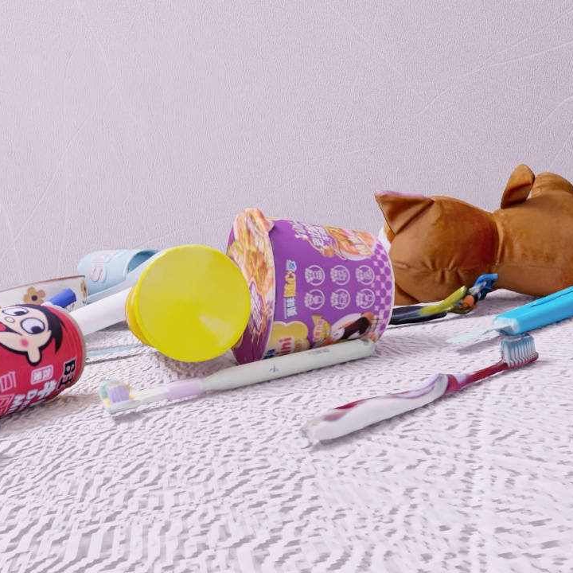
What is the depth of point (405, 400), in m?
0.363
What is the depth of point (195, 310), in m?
0.505
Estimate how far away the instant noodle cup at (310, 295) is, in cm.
52.0
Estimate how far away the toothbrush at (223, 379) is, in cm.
45.5
